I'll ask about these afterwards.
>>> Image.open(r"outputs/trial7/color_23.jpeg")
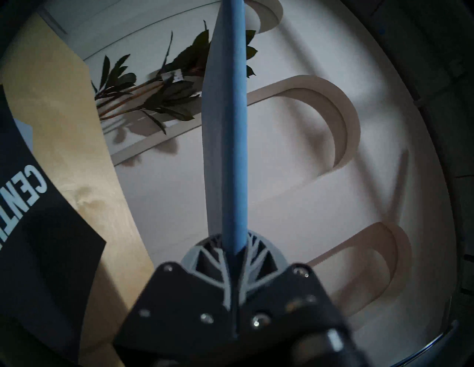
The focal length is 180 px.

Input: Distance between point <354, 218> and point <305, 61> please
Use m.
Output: around 1.3 m
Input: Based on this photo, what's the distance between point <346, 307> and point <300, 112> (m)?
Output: around 1.8 m
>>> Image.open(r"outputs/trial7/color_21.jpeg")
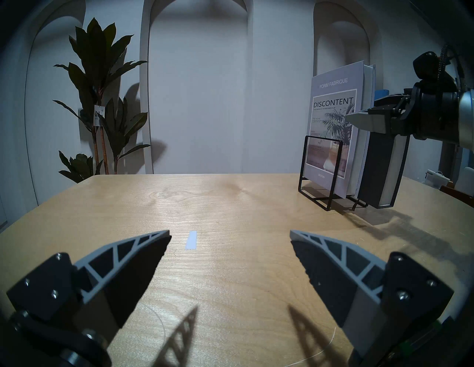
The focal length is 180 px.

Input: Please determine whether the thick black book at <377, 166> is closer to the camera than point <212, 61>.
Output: yes
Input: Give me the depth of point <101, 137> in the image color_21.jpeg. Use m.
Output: around 1.0 m
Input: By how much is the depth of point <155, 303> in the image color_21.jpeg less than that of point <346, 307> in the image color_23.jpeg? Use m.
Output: 1.2 m
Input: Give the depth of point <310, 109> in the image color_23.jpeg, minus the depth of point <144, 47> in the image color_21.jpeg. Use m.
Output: 0.3 m
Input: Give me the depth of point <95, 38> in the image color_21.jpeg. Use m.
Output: around 0.8 m
